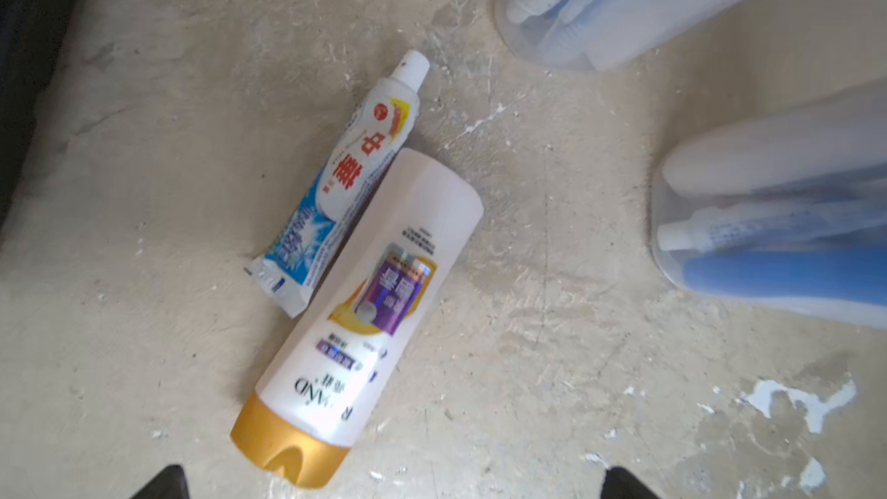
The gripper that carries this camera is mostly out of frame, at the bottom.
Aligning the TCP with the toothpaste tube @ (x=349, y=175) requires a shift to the left.
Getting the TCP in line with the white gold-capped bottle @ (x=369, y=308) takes 9 mm to the left and 1 mm up.
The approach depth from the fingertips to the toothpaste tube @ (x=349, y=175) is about 89 mm.
